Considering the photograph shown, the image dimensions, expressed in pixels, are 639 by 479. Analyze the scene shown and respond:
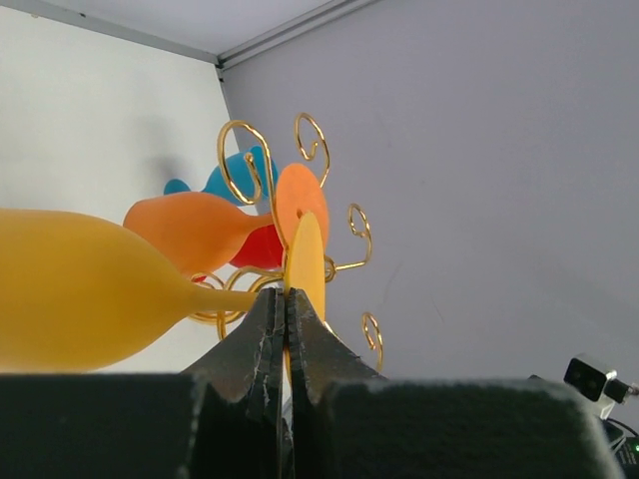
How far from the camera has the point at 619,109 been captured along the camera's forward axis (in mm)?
730

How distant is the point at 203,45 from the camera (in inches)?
33.35

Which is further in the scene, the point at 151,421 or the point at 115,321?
the point at 115,321

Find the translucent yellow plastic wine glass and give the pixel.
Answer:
(53,289)

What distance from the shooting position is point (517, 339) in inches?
33.84

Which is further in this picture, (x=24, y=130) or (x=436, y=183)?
(x=436, y=183)

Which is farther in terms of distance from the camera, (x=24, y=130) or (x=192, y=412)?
(x=24, y=130)

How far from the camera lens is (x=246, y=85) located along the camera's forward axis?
92.9cm

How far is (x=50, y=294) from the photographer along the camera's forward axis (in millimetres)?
168

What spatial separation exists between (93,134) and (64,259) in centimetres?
47.0

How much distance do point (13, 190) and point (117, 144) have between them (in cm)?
18.1

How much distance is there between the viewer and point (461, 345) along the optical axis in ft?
2.95

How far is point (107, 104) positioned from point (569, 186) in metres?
0.77

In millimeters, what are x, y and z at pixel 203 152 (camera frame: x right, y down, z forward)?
(-217, -162, 794)

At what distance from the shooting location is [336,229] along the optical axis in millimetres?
935

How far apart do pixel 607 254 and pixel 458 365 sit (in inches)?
13.48

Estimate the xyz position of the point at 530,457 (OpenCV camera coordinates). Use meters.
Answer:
(0.014, 0.015, 0.030)

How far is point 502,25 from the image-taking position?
76.1 centimetres
